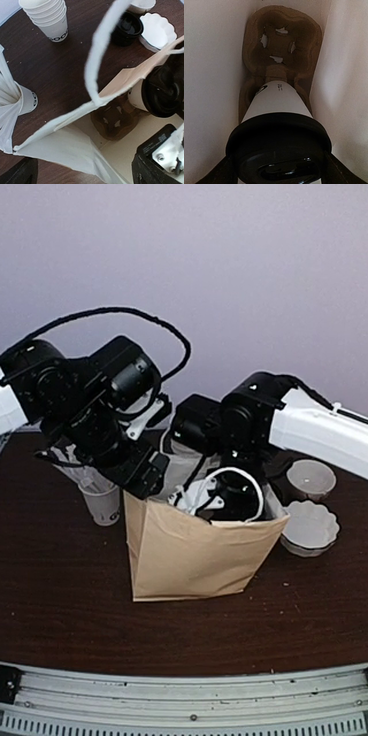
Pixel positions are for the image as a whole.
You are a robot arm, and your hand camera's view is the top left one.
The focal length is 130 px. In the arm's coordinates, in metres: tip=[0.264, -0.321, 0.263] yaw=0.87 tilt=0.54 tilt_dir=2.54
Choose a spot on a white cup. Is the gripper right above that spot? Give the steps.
White cup: pixel (28, 103)
Going straight down, the gripper lands at: (90, 126)
Offset right in the picture ~ -0.142 m
Offset up in the picture ~ 0.055 m
Picture right, in the arm's axes = (cos(yaw), sin(yaw)) = (cos(0.87), sin(0.87)) = (0.645, 0.764)
Picture up, in the arm's axes = (-sin(yaw), cos(yaw)) = (-0.764, 0.645)
Move = offset right * picture right + offset up * picture up = -0.142 * (0.645, 0.764) + 0.055 * (-0.764, 0.645) = (-0.134, -0.073) m
New position = tip + move = (0.264, -0.321) + (-0.134, -0.073) = (0.130, -0.394) m
Distance to move = sqrt((-0.134)**2 + (-0.073)**2) = 0.153 m
Lined up (within 0.02 m)? 0.153 >= 0.02, so no
